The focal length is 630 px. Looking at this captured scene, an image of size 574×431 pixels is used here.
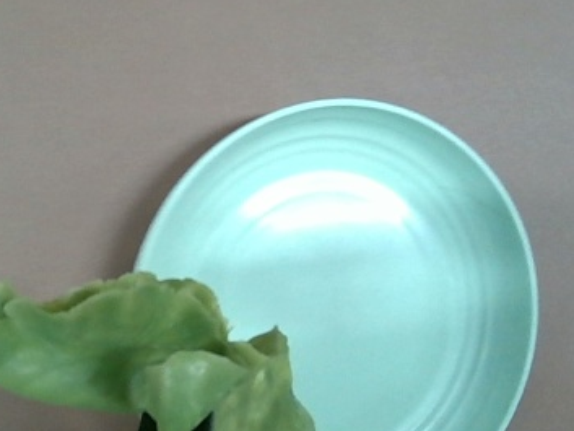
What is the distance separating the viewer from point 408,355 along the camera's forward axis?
0.315m

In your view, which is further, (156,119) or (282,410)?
(156,119)

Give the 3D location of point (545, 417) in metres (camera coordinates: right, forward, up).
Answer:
(0.139, 0.356, -0.110)

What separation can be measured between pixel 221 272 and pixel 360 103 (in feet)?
0.322

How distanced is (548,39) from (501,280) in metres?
0.133

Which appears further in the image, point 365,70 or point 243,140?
point 365,70

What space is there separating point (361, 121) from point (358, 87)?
0.027m

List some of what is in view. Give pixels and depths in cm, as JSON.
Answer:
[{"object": "leaf", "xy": [119, 361], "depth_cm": 13.6}]

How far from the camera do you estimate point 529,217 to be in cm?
35.1

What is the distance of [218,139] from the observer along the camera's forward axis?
28.9cm

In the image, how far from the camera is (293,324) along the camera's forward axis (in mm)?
297

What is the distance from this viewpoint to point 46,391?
5.30 inches

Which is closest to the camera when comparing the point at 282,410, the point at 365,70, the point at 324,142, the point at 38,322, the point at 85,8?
the point at 38,322

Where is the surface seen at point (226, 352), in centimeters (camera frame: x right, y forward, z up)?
(-1.4, 14.2, -3.1)

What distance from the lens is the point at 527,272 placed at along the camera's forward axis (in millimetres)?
326

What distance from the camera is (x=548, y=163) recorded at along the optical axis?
1.164 ft

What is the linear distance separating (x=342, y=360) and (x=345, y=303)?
0.089ft

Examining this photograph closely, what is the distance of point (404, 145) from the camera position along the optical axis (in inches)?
12.12
